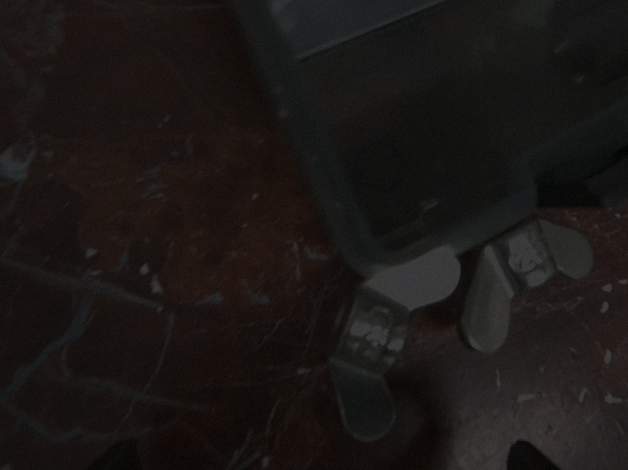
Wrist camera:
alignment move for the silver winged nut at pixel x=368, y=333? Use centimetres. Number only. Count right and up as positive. (1.1, 2.5)
